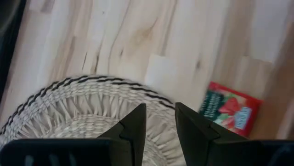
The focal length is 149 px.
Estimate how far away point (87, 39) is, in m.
0.232
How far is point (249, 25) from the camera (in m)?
0.212
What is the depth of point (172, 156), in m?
0.213
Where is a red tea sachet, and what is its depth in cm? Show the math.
Position in the image: (230, 109)
Opposite edges: (204, 99), (255, 119)
Size in the image = sqrt((255 - 204)^2 + (119 - 99)^2) = 55 px
True size ≈ 7.4 cm
Distance = focal length * true size / size in the image = 149 * 7.4 / 55 = 20.0 cm
